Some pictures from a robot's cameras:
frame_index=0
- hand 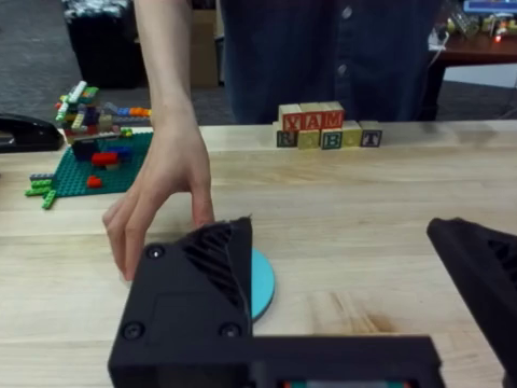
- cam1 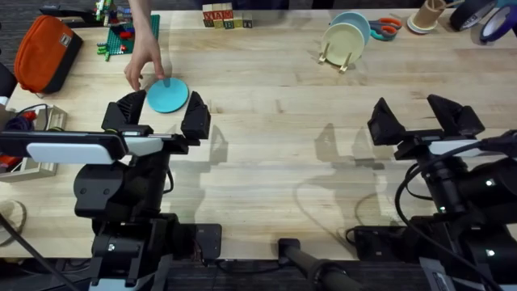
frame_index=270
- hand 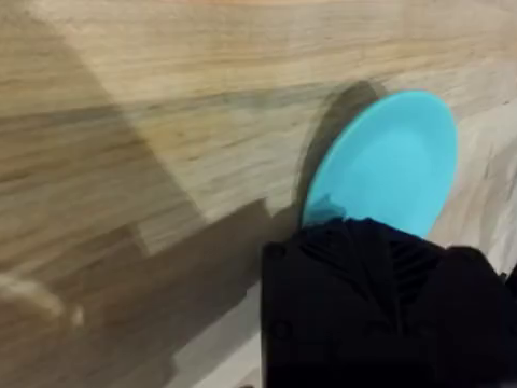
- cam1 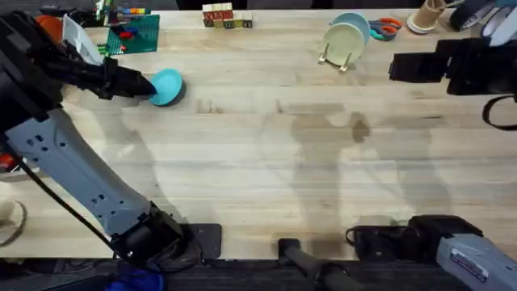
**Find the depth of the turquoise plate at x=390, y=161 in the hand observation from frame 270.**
Approximately 20.5 cm.

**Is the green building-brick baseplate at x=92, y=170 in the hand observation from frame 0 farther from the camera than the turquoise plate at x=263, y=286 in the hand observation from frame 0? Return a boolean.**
True

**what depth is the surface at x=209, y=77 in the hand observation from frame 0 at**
Approximately 322.4 cm.

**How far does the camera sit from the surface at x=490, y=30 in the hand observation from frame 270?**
Approximately 34.7 cm.

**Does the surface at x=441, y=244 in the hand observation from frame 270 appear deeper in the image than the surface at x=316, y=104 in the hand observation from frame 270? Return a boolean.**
True

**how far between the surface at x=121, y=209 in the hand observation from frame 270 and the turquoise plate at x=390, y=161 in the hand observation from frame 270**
Approximately 14.1 cm.

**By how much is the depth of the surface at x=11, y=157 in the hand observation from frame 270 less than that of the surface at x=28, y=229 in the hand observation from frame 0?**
35.5 cm.

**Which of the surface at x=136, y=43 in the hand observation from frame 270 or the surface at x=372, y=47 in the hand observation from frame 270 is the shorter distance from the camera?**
The surface at x=136, y=43 in the hand observation from frame 270.

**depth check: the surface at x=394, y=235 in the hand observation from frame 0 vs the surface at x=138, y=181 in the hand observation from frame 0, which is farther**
The surface at x=394, y=235 in the hand observation from frame 0.

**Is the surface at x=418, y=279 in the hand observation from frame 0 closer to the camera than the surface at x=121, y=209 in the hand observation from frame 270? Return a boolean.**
False

